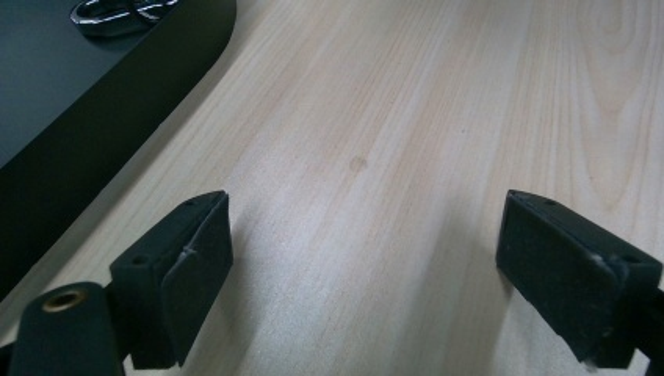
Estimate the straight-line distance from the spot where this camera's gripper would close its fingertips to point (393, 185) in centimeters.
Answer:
1.3

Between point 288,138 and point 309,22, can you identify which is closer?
point 288,138

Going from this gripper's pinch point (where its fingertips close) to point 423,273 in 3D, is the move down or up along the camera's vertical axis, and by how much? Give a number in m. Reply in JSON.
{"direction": "down", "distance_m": 0.018}

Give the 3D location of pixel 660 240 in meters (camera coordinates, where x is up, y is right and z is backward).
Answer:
(-0.016, 0.102, -0.104)

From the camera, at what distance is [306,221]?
0.350 feet

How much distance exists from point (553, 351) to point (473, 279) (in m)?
0.03

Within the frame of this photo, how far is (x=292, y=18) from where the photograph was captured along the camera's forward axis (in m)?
0.16

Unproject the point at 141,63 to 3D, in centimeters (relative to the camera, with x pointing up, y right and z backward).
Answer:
(4.0, -6.1, -10.9)

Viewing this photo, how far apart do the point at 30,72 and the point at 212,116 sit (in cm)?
8.1

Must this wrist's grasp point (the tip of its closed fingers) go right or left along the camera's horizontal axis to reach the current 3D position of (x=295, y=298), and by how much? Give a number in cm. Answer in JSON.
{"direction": "left", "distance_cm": 2.1}

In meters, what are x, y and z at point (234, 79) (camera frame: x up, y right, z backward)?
(0.044, -0.039, -0.137)

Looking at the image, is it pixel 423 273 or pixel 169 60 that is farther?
pixel 169 60

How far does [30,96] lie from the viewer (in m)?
0.13

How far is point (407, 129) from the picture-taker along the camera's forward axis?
0.12 meters

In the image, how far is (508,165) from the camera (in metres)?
0.12

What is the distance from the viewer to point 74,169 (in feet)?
0.33

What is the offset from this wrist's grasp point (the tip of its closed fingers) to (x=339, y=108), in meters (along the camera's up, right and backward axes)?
(0.037, -0.007, -0.017)

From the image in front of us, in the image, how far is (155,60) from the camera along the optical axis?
4.47 inches

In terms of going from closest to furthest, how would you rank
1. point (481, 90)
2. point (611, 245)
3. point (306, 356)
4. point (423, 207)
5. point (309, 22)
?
1. point (611, 245)
2. point (306, 356)
3. point (423, 207)
4. point (481, 90)
5. point (309, 22)

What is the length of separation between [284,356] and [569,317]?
0.07 m

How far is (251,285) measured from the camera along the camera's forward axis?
0.10 m

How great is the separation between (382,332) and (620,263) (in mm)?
56

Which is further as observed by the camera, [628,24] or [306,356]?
[628,24]

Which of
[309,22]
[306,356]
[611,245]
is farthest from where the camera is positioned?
[309,22]

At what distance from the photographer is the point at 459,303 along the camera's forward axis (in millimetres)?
95

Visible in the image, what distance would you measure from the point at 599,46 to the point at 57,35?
9.43 inches
